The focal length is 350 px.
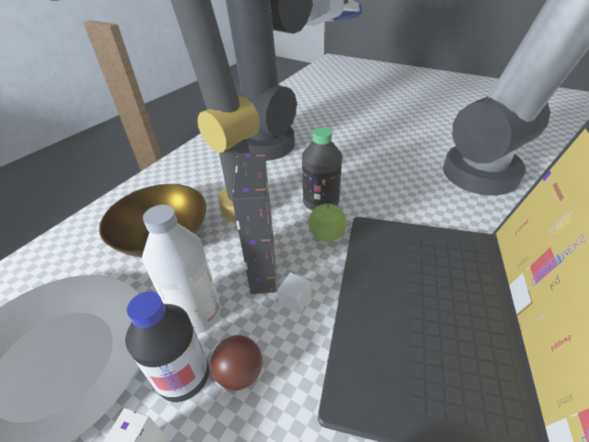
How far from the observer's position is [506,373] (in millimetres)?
381

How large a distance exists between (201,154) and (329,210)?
37.7 cm

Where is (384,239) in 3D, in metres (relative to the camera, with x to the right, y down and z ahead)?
(0.139, 0.029, 0.539)

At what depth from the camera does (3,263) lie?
0.545 meters

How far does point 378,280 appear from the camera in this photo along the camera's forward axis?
482 mm

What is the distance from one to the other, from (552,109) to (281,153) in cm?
70.2

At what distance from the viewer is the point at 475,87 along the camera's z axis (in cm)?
98.7

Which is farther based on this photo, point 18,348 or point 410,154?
point 410,154

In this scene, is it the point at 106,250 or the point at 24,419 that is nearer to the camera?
the point at 24,419

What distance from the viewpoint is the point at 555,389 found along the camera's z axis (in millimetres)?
337

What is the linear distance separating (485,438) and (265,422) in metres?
0.217

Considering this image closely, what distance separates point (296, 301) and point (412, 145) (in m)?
0.494

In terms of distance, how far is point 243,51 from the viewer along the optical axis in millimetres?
614

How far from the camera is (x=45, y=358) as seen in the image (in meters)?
0.422

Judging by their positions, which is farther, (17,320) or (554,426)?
(17,320)

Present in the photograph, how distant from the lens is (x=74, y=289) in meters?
0.483

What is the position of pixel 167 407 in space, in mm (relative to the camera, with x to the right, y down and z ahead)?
(-139, 203, 379)
